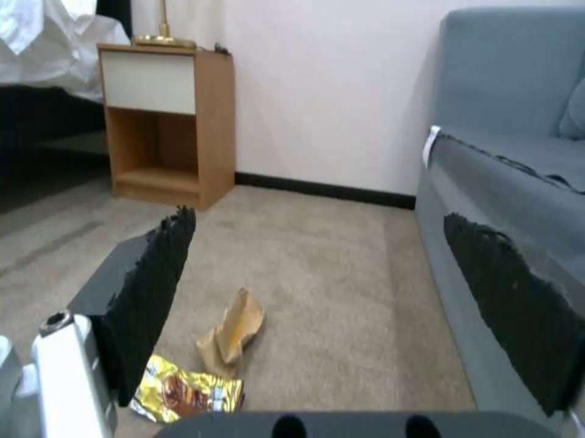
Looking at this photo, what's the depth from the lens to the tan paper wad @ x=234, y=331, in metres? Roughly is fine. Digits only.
0.57
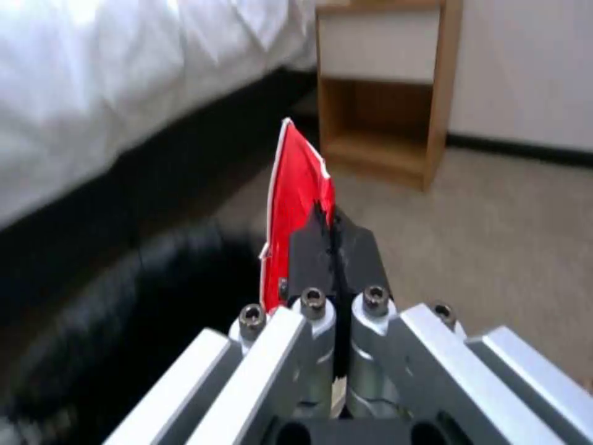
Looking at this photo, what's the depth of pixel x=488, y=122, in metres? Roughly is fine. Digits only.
1.12
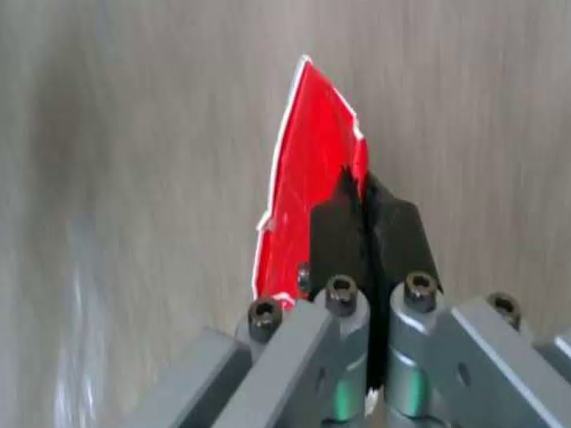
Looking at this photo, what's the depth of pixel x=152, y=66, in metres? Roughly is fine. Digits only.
0.32
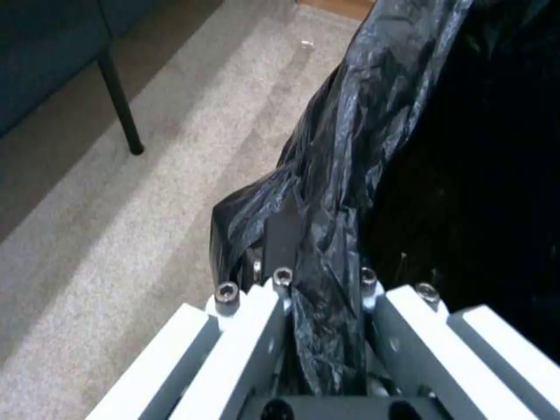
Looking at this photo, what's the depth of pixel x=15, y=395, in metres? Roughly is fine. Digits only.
0.39
